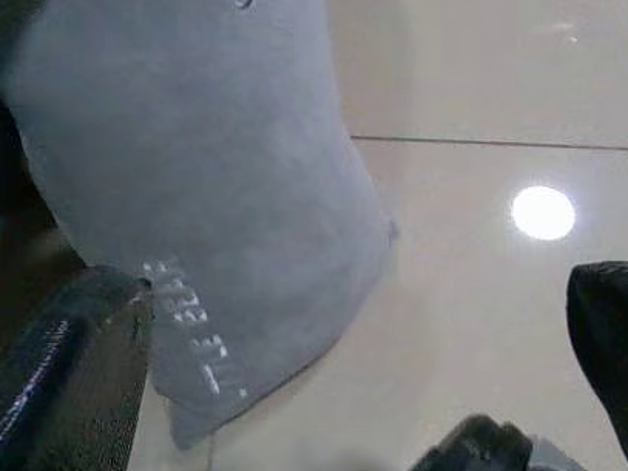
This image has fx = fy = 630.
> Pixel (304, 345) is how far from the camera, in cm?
About 45.7 centimeters from the camera.
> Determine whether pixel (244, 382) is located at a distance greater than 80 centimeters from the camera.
No
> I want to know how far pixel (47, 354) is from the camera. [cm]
I'd say 6.8 centimeters.
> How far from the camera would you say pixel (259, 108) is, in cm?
Maybe 33.3 centimeters.
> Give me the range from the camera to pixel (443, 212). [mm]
That's 537 millimeters.
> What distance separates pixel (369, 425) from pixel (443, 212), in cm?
They're about 19.0 centimeters apart.
